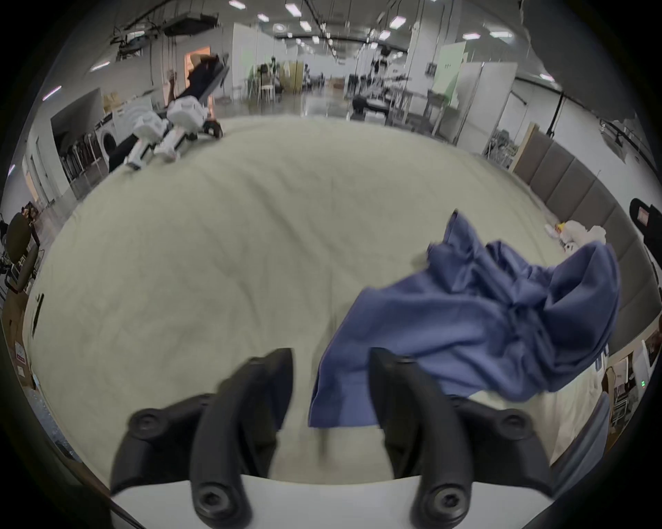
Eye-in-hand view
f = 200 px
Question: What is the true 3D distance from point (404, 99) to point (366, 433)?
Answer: About 459.8 cm

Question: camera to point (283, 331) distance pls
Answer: About 15.5 cm

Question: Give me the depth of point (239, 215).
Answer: About 23.5 cm

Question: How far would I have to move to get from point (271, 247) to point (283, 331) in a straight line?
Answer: About 9.5 cm

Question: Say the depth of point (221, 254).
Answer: About 19.5 cm

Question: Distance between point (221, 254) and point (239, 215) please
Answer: About 6.7 cm

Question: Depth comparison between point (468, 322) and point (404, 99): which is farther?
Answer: Point (404, 99)

